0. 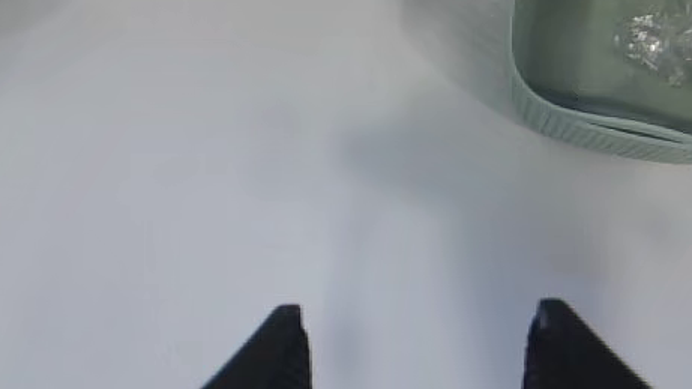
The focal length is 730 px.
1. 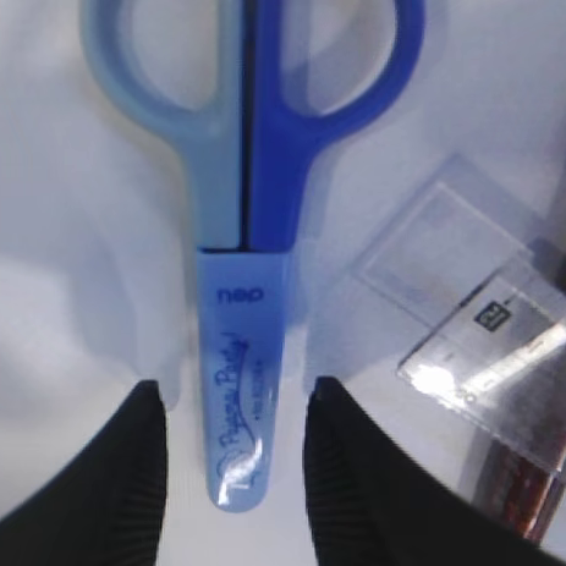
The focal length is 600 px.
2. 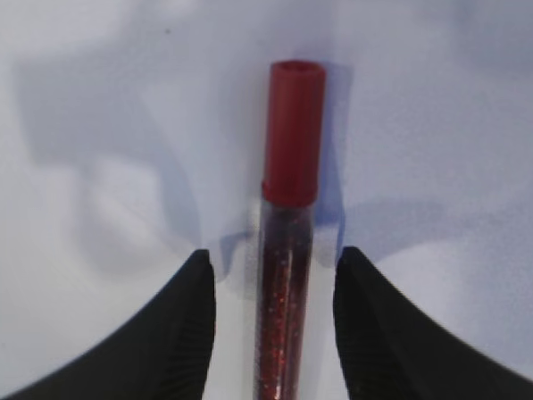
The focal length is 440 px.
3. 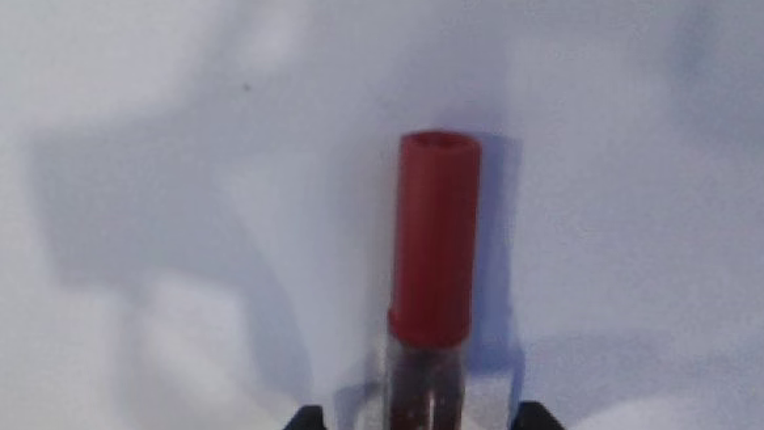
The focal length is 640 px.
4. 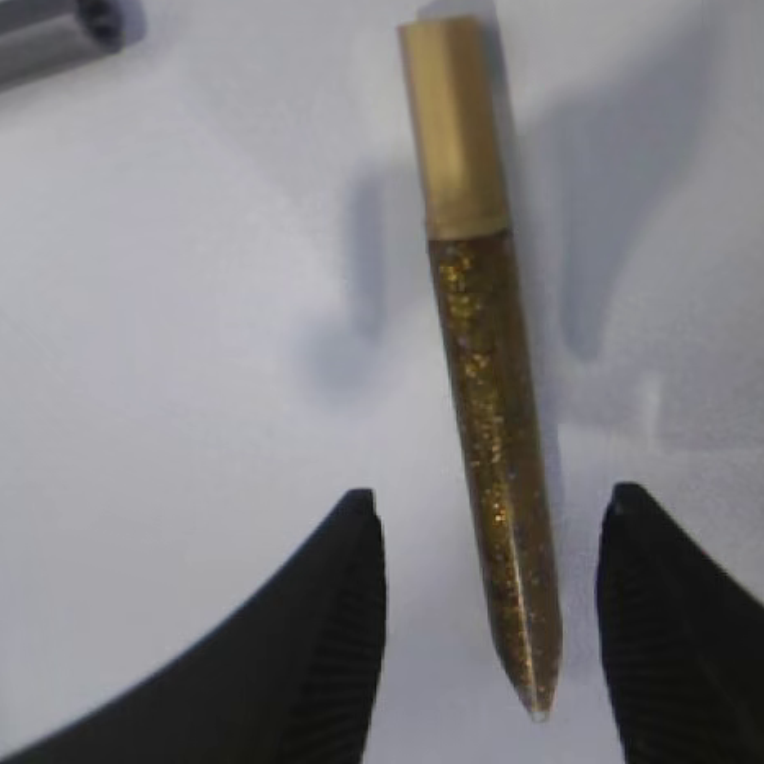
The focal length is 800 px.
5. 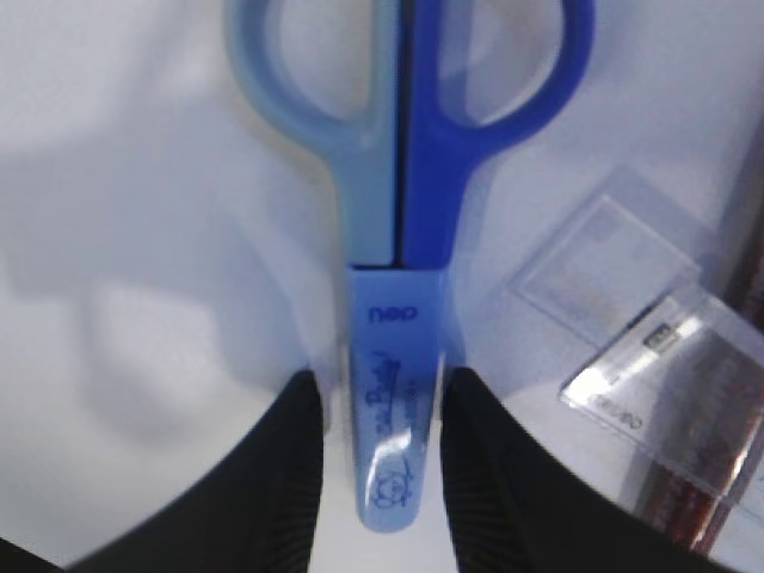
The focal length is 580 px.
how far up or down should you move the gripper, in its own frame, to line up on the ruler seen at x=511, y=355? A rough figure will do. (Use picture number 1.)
Up 14 millimetres
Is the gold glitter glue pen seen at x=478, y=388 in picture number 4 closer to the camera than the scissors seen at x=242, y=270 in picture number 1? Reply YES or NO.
NO
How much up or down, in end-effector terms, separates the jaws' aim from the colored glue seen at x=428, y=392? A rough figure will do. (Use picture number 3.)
Up 11 millimetres
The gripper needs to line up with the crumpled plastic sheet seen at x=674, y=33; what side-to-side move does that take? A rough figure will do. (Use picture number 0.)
Right 168 millimetres
